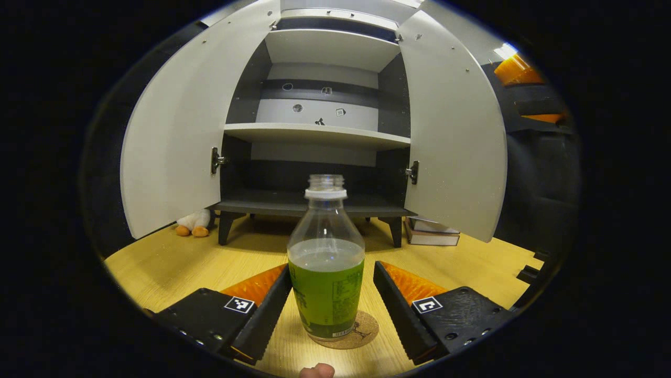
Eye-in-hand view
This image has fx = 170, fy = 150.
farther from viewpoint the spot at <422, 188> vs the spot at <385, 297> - The spot at <422, 188>.
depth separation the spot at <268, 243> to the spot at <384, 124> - 13 cm.
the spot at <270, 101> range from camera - 51 cm.
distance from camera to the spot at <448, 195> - 25 cm.
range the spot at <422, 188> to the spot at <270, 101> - 60 cm.
